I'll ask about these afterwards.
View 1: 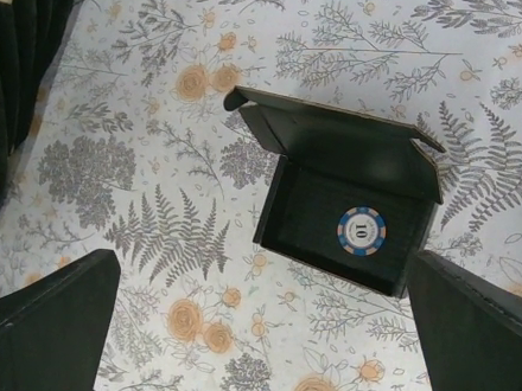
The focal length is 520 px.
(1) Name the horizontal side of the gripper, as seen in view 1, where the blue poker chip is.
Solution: right
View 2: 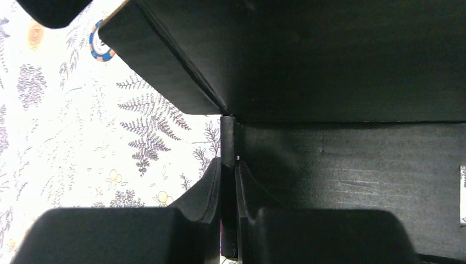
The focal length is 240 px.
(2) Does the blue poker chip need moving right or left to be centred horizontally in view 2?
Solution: right
